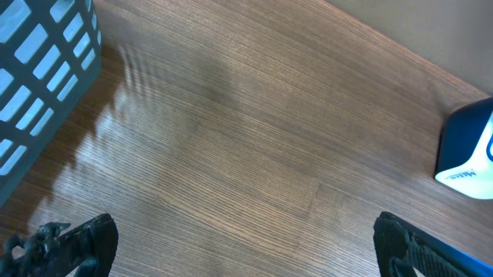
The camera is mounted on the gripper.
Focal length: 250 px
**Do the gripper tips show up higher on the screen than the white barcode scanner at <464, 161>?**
No.

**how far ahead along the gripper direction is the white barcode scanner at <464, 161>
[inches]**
7.8 in or so.

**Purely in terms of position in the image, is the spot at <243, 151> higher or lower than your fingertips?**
In the image, the spot at <243, 151> appears higher than the fingertips.

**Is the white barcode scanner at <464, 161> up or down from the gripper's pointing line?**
Move the gripper down.

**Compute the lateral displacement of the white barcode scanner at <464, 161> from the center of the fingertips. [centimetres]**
Looks like 27.4 cm right.

